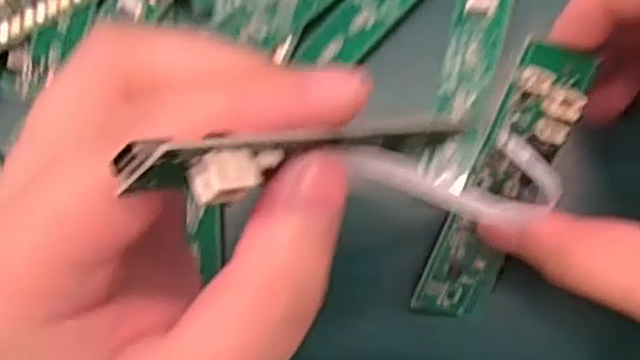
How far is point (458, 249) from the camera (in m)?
0.210
